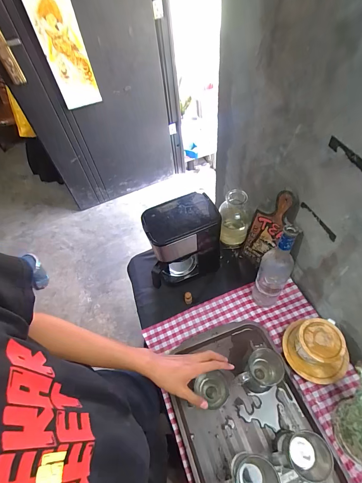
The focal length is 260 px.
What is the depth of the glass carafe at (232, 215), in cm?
86.0
